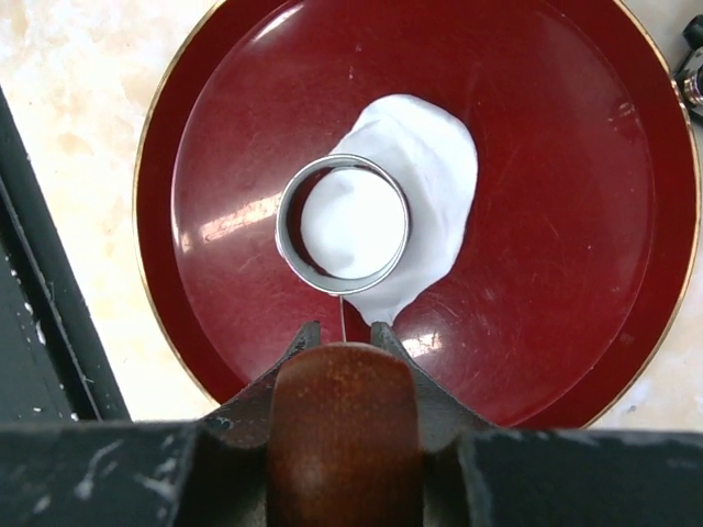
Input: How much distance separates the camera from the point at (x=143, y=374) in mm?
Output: 305 millimetres
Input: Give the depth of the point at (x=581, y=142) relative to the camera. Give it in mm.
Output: 262 millimetres
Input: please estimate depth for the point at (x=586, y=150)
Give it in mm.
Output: 262 millimetres
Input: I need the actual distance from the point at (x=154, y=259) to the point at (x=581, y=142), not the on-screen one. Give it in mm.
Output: 251 millimetres
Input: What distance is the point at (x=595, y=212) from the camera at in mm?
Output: 266 millimetres
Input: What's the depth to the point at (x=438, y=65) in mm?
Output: 265 millimetres
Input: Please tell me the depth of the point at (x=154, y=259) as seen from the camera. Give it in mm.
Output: 275 millimetres
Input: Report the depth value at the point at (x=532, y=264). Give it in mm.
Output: 272 millimetres
